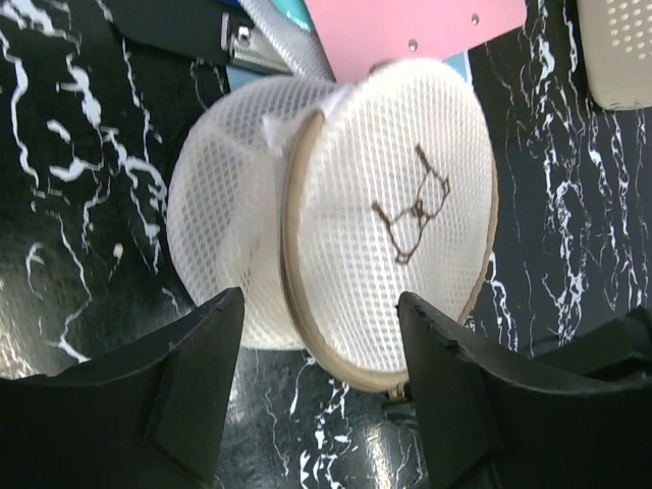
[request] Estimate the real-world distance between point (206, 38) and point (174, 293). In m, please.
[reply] 0.152 metres.
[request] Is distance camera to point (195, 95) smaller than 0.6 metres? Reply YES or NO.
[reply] YES.
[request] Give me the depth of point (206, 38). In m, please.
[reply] 0.232 metres.
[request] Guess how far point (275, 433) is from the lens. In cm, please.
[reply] 27.4 centimetres.
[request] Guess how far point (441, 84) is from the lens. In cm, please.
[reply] 18.7 centimetres.
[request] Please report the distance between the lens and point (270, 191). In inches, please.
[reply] 6.6 inches.
